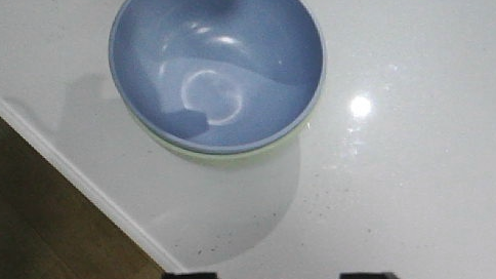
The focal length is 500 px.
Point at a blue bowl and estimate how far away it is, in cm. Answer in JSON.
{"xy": [219, 70], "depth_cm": 38.1}
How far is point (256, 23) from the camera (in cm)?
36.5
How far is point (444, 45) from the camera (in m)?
0.412
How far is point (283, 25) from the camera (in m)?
0.356
